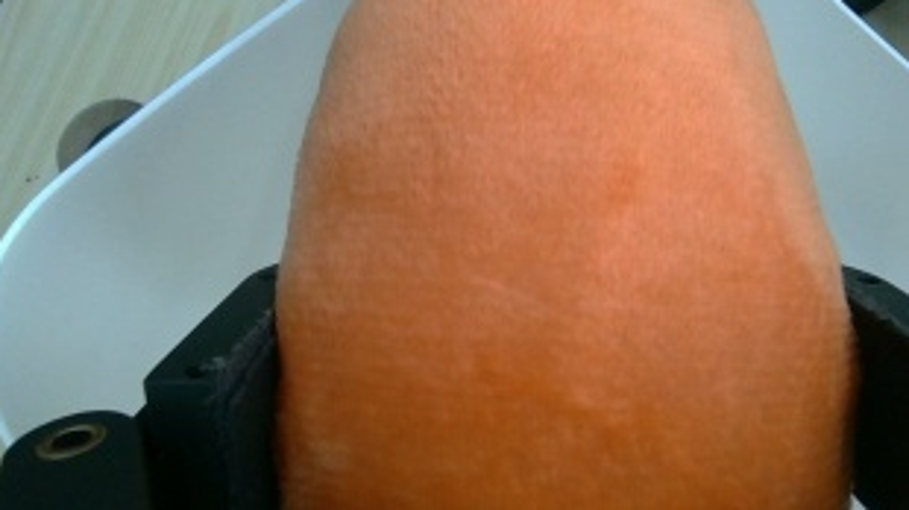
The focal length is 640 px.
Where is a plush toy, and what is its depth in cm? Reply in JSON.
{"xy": [567, 385], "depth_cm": 6.2}
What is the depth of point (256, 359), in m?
0.072
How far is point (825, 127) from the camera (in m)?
0.251
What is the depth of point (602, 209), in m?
0.064
